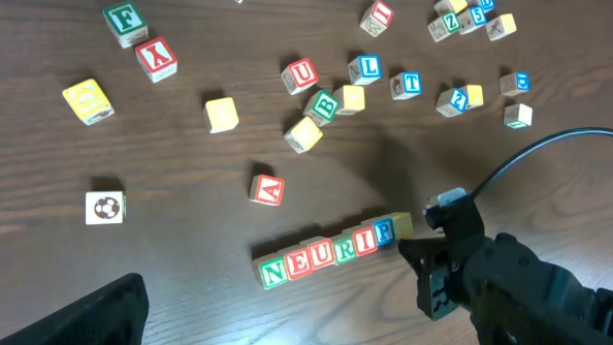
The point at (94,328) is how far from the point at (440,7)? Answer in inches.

Best guess: 23.3 in.

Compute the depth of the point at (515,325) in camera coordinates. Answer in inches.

Estimated at 2.8 in.

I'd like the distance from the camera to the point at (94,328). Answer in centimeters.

Looks like 7.7 cm.

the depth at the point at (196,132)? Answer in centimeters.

Around 38.3 cm.

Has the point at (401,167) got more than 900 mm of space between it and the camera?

no

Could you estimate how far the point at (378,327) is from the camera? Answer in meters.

Roughly 0.449 m.

